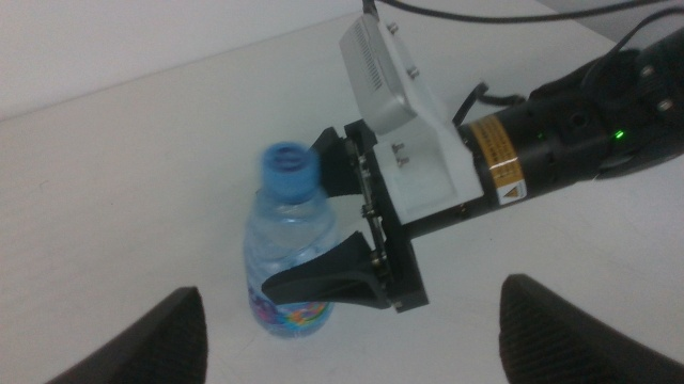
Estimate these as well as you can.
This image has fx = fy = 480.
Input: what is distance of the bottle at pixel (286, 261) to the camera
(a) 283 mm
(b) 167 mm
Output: (a)
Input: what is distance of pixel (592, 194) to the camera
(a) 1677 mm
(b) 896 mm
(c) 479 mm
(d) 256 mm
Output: (c)
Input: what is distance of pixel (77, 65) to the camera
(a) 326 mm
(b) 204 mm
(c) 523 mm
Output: (c)
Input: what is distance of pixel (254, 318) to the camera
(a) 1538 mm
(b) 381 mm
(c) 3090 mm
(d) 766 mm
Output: (b)
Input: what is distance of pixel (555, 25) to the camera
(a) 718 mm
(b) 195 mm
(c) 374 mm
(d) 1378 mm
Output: (a)
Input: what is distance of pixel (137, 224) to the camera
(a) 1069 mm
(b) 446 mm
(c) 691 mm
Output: (b)
